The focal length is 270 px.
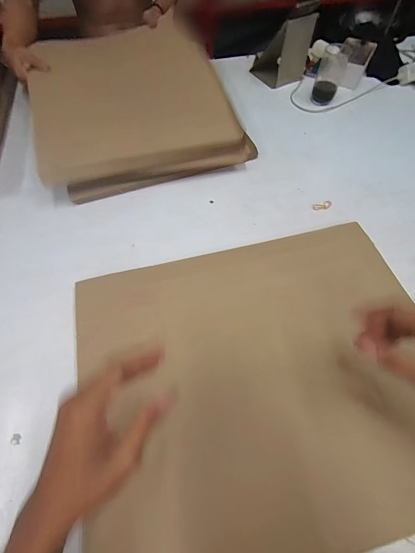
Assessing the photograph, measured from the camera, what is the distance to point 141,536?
315 mm

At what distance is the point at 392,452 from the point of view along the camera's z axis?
35.4 centimetres

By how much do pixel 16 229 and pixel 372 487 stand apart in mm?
708

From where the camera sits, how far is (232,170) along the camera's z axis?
2.083 ft

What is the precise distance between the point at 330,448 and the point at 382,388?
4.27 inches

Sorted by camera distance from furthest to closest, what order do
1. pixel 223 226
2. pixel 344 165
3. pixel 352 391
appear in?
pixel 344 165 > pixel 223 226 > pixel 352 391

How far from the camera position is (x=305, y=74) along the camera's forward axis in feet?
2.723

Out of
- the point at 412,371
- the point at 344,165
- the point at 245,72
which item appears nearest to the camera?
the point at 412,371

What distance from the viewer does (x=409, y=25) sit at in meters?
1.299

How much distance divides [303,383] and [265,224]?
308mm

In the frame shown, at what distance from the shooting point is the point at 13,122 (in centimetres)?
71.7

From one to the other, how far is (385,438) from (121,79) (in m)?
0.877

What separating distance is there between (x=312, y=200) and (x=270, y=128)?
0.259m

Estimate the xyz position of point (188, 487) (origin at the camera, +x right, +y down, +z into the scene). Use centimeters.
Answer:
(-2.3, 25.5, 33.2)

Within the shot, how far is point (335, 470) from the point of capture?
0.353 m

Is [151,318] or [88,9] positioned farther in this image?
[88,9]

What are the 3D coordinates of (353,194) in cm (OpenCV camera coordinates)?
(32.3, -18.3, 60.8)

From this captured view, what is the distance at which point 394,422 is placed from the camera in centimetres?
36.8

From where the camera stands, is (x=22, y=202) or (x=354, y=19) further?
(x=354, y=19)

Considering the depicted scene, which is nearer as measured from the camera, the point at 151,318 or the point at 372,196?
the point at 151,318

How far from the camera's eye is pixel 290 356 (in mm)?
418

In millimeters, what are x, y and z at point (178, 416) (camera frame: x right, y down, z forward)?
(-38, 179, 351)

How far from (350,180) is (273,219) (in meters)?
0.219
